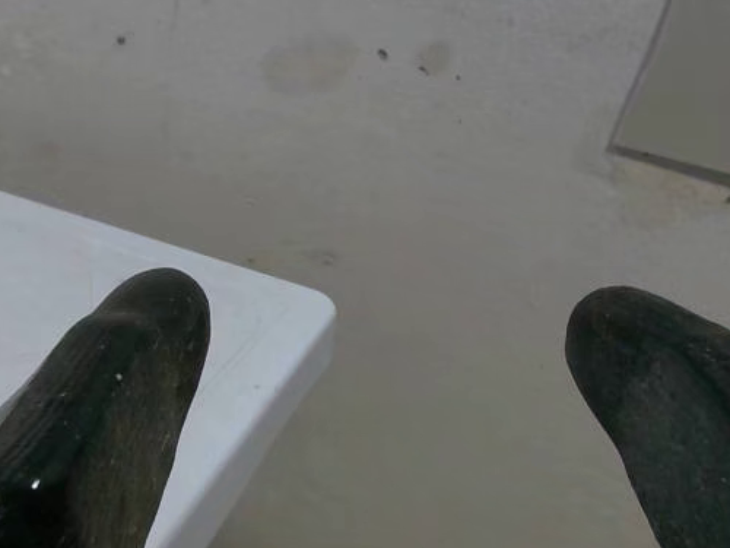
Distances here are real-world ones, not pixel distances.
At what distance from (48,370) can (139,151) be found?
0.493 meters

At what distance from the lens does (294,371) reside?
1.115 feet

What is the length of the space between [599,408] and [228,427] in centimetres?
22.0

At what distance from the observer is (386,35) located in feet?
1.427

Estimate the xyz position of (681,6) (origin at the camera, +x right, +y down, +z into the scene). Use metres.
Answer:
(0.205, -0.173, 0.383)

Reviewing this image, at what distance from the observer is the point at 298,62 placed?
0.457 m

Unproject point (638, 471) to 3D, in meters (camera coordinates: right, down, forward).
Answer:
(0.038, 0.028, 0.085)

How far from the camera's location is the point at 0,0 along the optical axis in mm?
491

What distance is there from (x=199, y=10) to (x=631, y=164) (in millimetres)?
347

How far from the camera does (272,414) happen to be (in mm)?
316

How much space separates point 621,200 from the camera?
1.439ft

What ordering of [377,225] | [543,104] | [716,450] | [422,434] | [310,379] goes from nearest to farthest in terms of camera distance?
[716,450], [310,379], [543,104], [377,225], [422,434]

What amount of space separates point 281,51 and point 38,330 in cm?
27.4

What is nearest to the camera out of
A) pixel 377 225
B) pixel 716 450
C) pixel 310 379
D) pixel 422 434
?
pixel 716 450

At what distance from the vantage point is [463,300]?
499mm

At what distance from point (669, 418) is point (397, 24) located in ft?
1.333

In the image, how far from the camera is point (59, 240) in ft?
1.265

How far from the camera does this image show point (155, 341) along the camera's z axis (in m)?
0.076

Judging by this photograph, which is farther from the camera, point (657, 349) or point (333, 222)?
point (333, 222)

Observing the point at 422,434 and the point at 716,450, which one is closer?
the point at 716,450

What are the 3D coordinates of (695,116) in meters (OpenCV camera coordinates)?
(0.224, -0.107, 0.405)

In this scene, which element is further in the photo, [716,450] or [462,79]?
[462,79]
